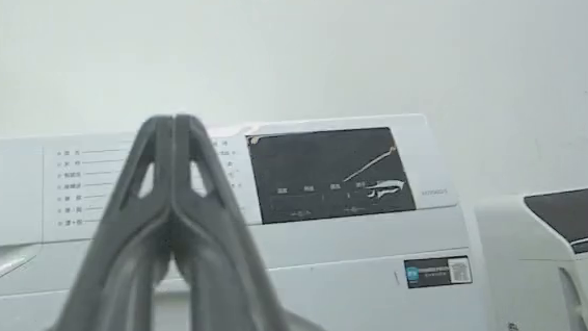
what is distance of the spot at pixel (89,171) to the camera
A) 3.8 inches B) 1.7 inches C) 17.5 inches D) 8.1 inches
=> C) 17.5 inches
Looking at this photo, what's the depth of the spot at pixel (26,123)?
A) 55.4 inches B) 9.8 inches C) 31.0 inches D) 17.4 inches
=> C) 31.0 inches
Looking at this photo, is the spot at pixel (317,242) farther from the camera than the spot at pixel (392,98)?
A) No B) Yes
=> A) No
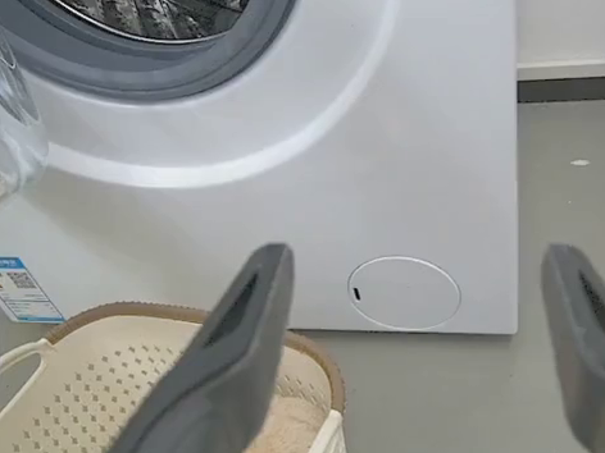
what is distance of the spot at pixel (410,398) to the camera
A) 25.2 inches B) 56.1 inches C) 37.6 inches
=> A) 25.2 inches
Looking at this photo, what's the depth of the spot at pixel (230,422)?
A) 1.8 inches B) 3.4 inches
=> B) 3.4 inches
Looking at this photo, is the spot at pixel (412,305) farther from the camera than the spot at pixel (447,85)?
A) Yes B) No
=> A) Yes
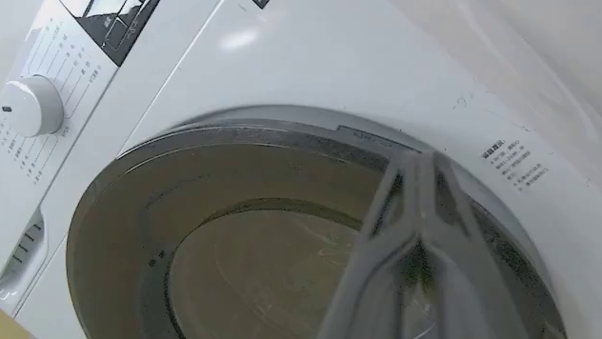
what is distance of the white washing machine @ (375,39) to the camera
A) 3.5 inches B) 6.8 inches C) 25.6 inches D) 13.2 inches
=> D) 13.2 inches
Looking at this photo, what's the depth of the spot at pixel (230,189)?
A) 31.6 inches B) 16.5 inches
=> B) 16.5 inches
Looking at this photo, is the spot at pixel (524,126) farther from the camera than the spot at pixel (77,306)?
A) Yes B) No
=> B) No
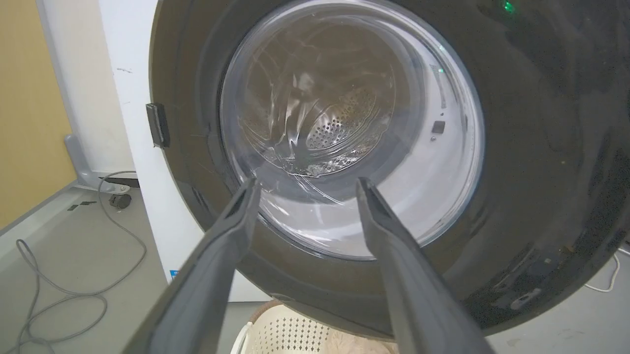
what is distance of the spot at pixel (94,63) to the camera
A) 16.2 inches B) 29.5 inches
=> B) 29.5 inches
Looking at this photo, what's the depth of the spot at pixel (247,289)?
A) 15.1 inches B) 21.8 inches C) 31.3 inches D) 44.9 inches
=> B) 21.8 inches
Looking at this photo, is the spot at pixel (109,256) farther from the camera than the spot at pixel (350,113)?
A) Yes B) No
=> A) Yes
